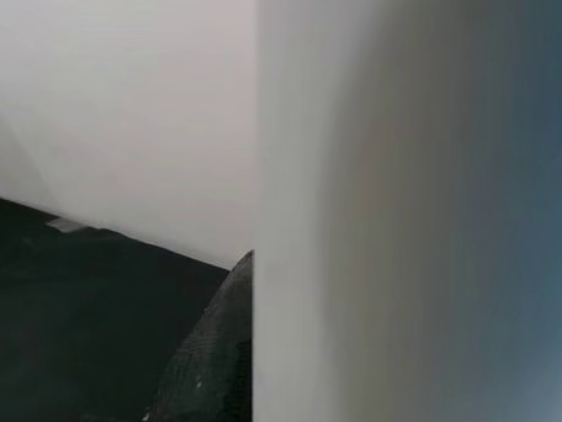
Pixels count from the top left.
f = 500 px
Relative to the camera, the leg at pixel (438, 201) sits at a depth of 5.8 cm.
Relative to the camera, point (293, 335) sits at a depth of 6.6 cm.
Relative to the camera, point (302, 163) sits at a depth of 6.6 cm.
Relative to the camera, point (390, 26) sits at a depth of 6.0 cm.
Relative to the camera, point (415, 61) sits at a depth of 5.9 cm.
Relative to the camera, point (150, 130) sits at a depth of 62.2 cm.
